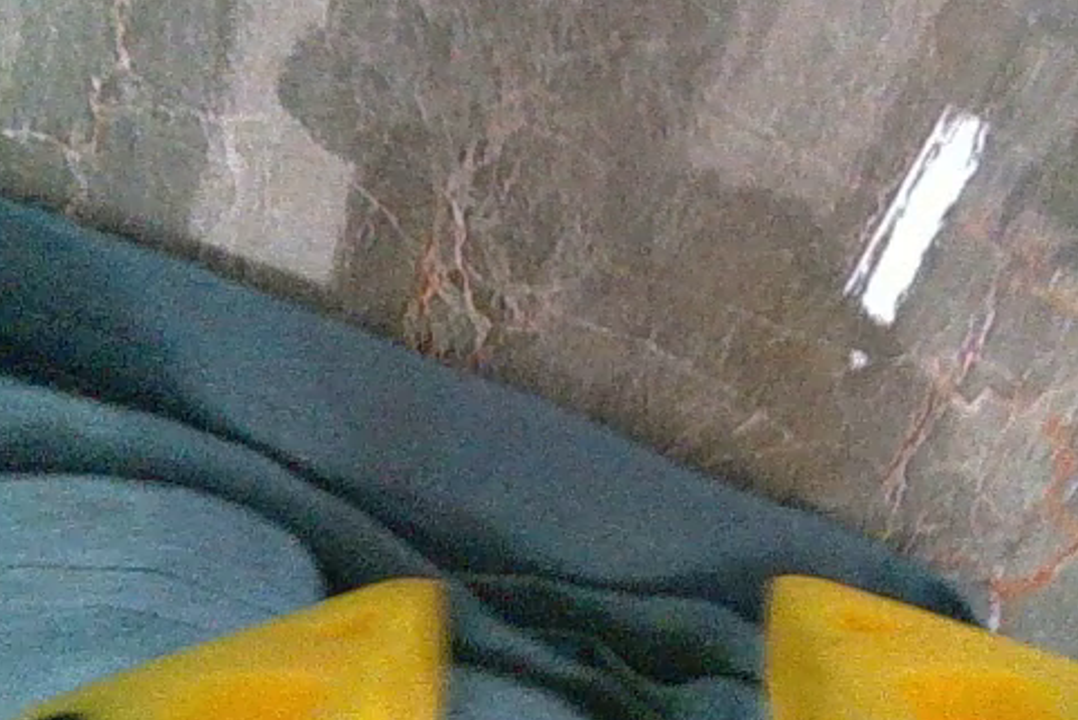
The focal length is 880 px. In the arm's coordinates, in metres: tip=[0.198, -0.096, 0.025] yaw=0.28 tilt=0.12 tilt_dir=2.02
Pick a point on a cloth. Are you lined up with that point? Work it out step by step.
Cloth: pixel (137, 454)
Where the gripper would land: (607, 585)
Error right in the picture ~ -0.049 m
Error up in the picture ~ 0.018 m
Picture right, in the arm's axes = (cos(yaw), sin(yaw)) = (cos(0.28), sin(0.28)) = (0.961, 0.276)
Picture up, in the arm's axes = (-sin(yaw), cos(yaw)) = (-0.276, 0.961)
Move = error right * picture right + error up * picture up = -0.049 * (0.961, 0.276) + 0.018 * (-0.276, 0.961) = (-0.052, 0.004) m
Goal = tip + move = (0.198, -0.096) + (-0.052, 0.004) = (0.146, -0.092) m
Distance to move = sqrt((-0.052)**2 + 0.004**2) = 0.052 m
Lined up (within 0.02 m)? 0.052 >= 0.02, so no
